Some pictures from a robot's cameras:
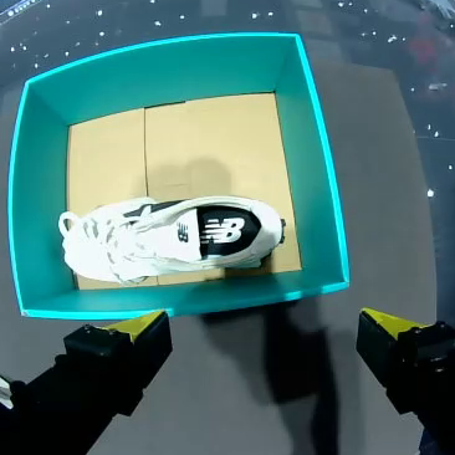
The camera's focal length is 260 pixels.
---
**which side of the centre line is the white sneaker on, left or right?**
left

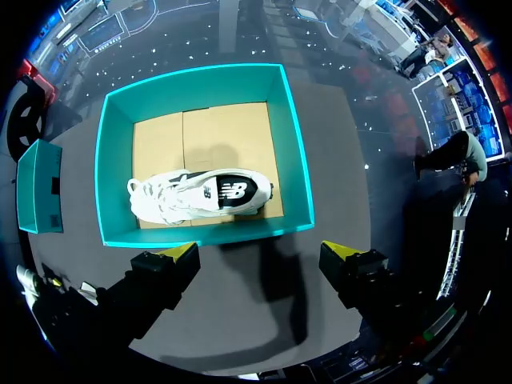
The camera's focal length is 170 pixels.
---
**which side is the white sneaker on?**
left

